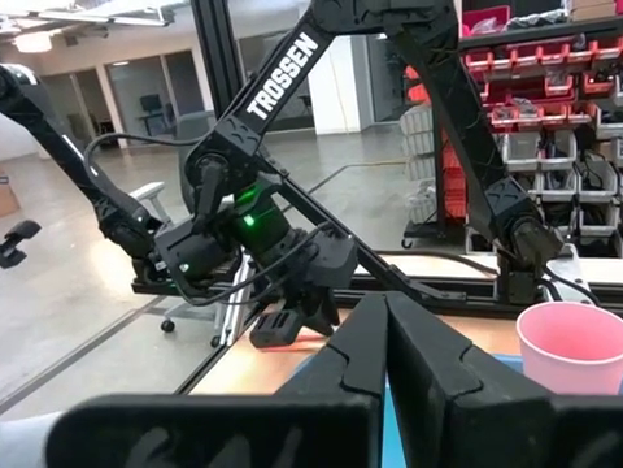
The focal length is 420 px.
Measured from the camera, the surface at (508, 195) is 0.5 metres away.
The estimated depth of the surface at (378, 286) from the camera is 0.6 metres.
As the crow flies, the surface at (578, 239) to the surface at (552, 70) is 0.8 metres.
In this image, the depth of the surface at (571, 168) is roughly 1.9 metres.
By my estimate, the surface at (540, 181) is 1.9 metres from the camera.
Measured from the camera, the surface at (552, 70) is 1.8 metres away.
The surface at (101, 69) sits 4.9 metres from the camera.
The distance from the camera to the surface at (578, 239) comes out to 2.0 metres.
